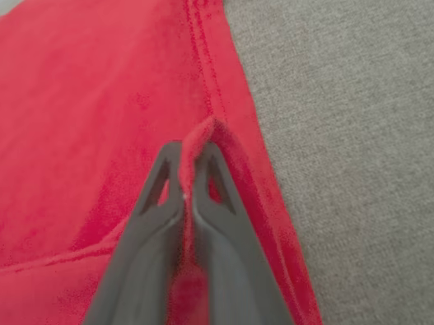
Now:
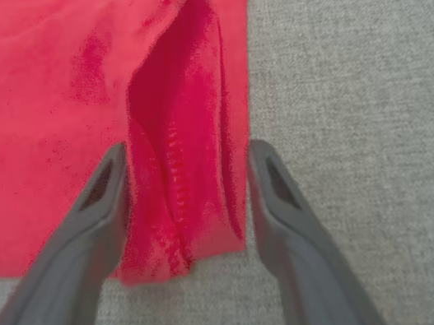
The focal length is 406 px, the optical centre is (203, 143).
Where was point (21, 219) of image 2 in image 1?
out of view
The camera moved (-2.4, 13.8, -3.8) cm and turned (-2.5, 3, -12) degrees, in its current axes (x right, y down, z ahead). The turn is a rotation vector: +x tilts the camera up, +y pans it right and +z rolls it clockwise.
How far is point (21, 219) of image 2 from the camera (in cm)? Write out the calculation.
Match in image 1: out of view, so can't triangulate
Depth ≈ 12.1 cm
